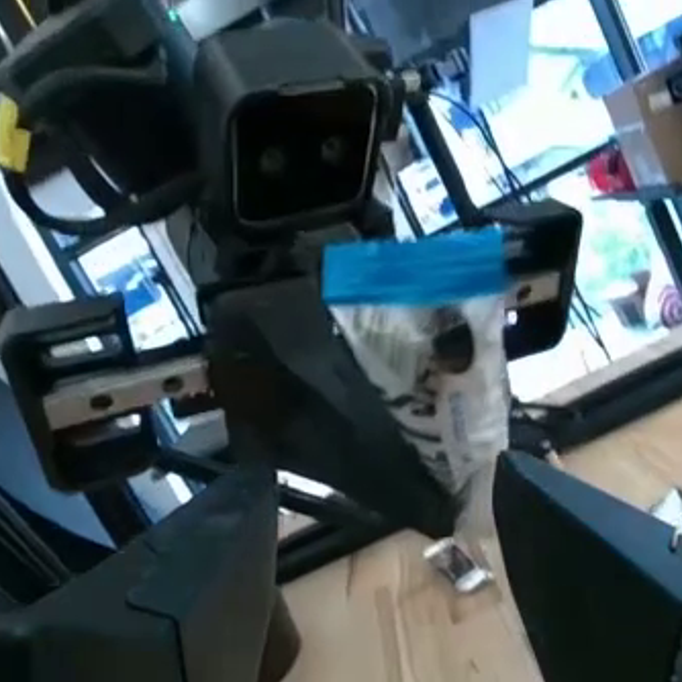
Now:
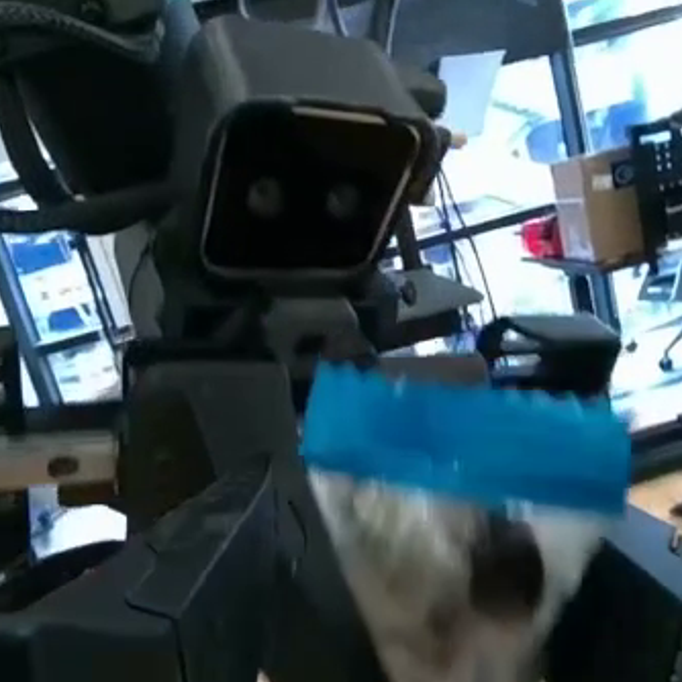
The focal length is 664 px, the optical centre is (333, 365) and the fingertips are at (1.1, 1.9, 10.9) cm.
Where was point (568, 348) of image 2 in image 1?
[539, 225]
